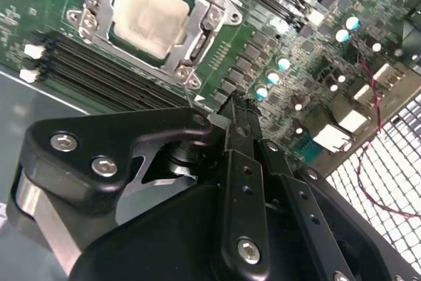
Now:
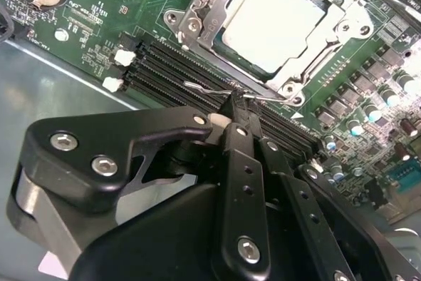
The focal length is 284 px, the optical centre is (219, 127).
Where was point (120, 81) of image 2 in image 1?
[36, 73]
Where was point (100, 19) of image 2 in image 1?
[15, 21]
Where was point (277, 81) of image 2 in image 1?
[169, 66]
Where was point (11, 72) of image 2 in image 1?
out of view
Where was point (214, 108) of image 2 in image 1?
[125, 94]
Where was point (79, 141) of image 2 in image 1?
on the gripper
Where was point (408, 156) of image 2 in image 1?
[301, 129]
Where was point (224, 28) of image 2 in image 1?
[114, 22]
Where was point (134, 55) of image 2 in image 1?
[43, 49]
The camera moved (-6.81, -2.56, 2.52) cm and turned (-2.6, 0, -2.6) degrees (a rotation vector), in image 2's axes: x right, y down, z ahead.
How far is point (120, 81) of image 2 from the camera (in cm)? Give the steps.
Match in image 1: (36, 73)
Lens distortion: small
Corrected for the turn = (36, 73) rotated by (2.6, 0, 2.6) degrees = (37, 51)
Parallax in x = 37 - 120 = -83 px
Pixels from centre = 37 - 219 = -182 px
Depth = (focal length * move right - pixels from centre * move ahead) / parallax = (284 * (-6.81) - (-182) * 2.52) / (-83) = (-1934.04 - (-458.64)) / (-83) = -1475.4 / (-83) = 17.8 cm
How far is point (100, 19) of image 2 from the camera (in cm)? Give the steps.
Match in image 1: (15, 21)
Lens distortion: small
Corrected for the turn = (15, 21) rotated by (2.6, 0, 2.6) degrees = (17, -3)
Parallax in x = 17 - 100 = -83 px
Pixels from centre = 17 - 219 = -202 px
Depth = (focal length * move right - pixels from centre * move ahead) / parallax = (284 * (-6.81) - (-202) * 2.52) / (-83) = (-1934.04 - (-509.04)) / (-83) = -1425 / (-83) = 17.2 cm
